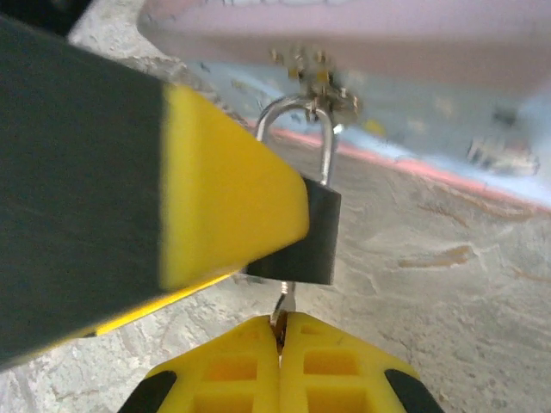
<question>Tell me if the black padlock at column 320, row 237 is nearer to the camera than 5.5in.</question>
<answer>Yes</answer>
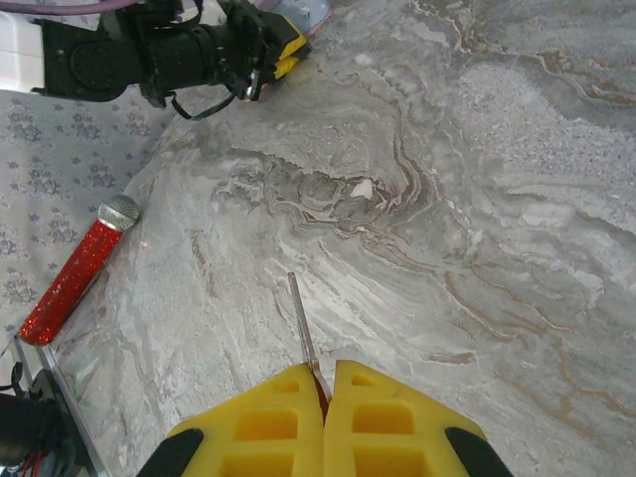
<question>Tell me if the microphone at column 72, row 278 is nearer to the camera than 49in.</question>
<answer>Yes</answer>
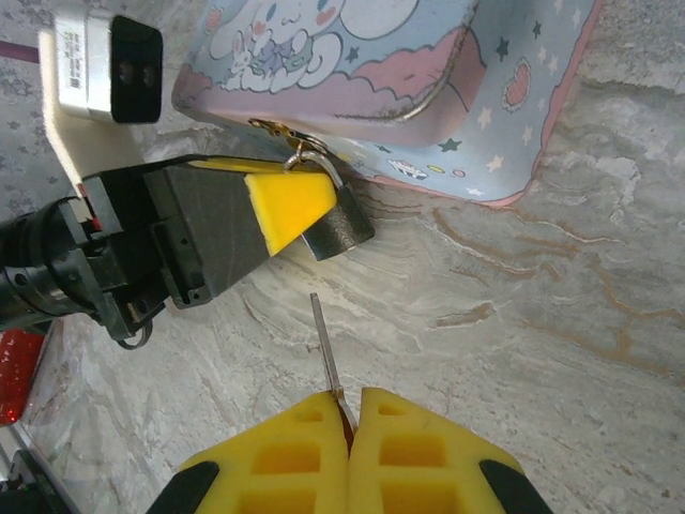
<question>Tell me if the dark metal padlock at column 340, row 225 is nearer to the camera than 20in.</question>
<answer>Yes</answer>
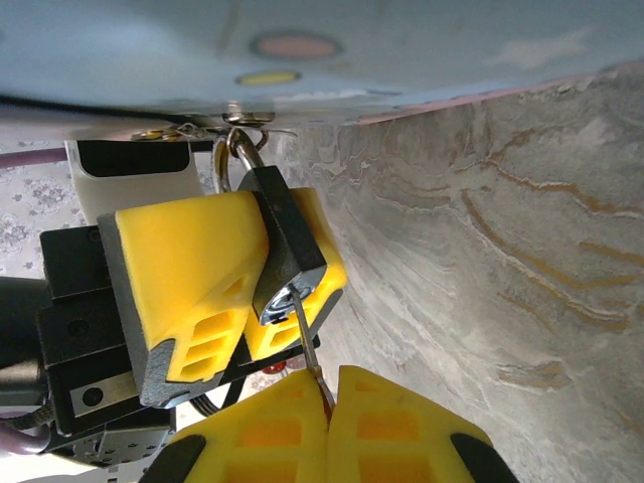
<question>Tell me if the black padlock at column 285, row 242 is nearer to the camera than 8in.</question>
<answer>Yes</answer>
